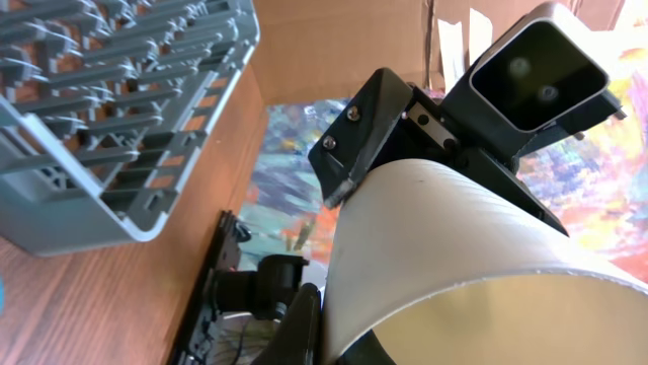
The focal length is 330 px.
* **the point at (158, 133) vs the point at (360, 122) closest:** The point at (360, 122).
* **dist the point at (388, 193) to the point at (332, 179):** 1.6 inches.
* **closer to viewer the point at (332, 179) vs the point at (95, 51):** The point at (332, 179).
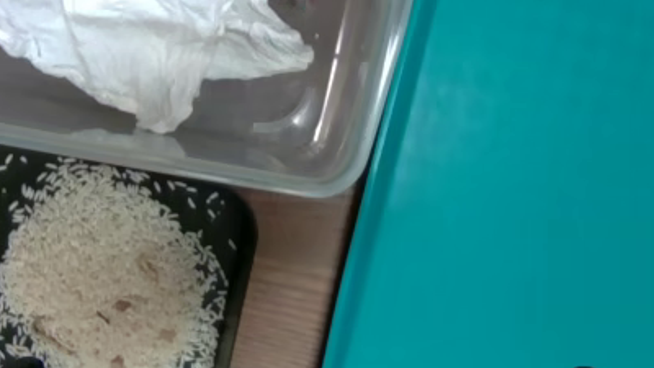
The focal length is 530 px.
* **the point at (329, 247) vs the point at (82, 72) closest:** The point at (82, 72).
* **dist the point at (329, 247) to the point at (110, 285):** 5.1 inches.
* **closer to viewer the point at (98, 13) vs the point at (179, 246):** The point at (98, 13).
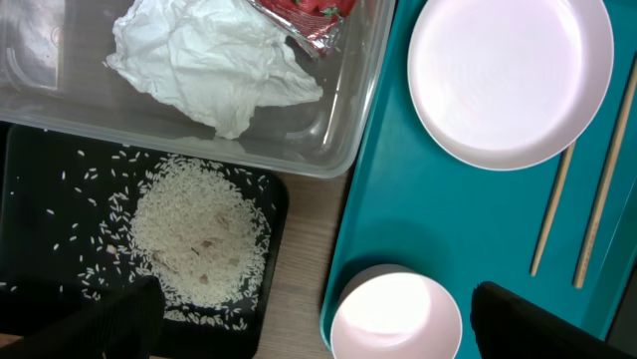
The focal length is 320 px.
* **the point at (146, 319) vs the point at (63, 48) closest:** The point at (146, 319).
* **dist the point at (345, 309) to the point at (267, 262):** 3.5 inches.
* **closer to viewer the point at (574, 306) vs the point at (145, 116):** The point at (145, 116).
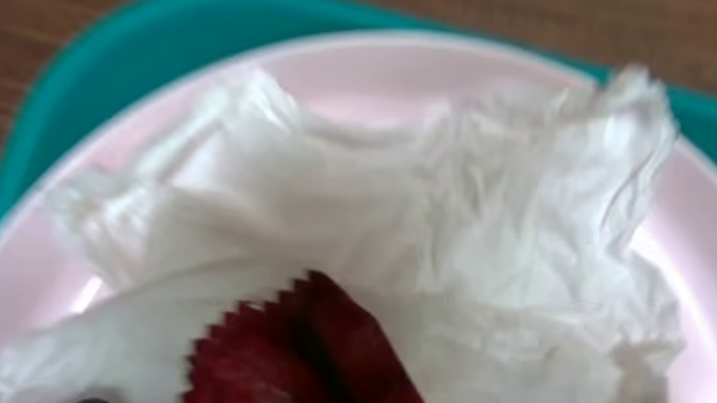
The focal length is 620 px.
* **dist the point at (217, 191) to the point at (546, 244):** 3.0 inches.
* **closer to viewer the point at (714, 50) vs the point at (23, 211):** The point at (23, 211).
